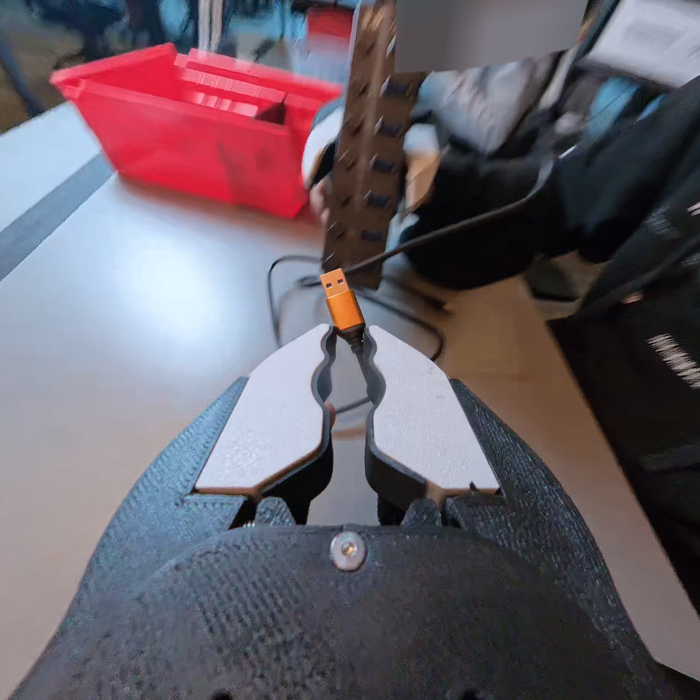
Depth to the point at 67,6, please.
221.6 cm or so.
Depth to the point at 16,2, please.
356.0 cm or so.
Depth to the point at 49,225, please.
33.4 cm or so.
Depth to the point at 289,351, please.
10.7 cm or so.
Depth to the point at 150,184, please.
41.1 cm or so.
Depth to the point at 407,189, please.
19.9 cm or so.
